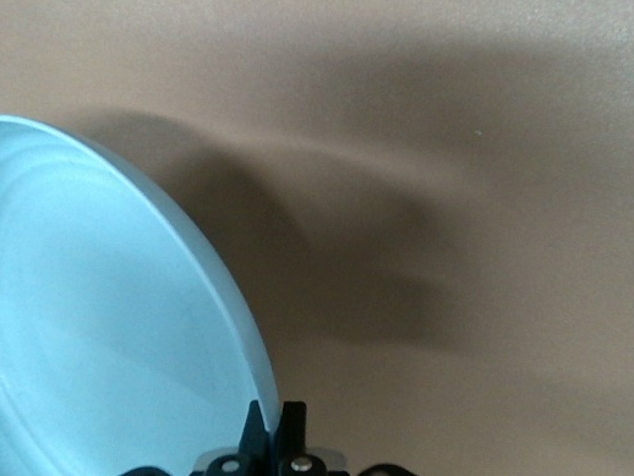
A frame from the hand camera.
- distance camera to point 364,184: 197 mm.
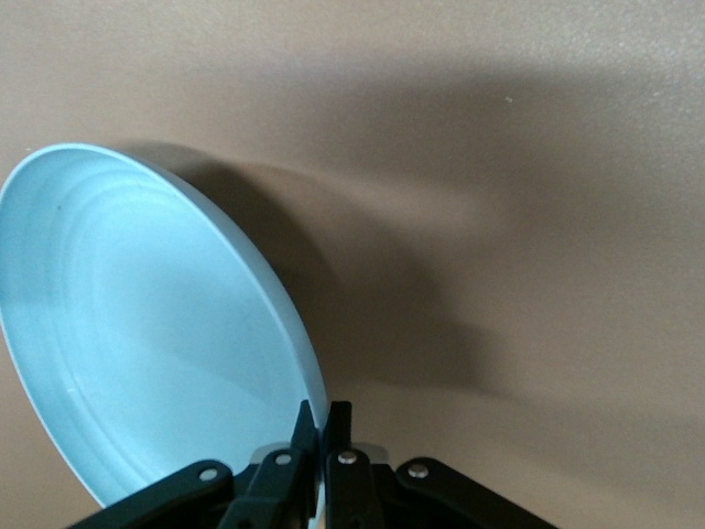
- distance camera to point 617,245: 140 mm.
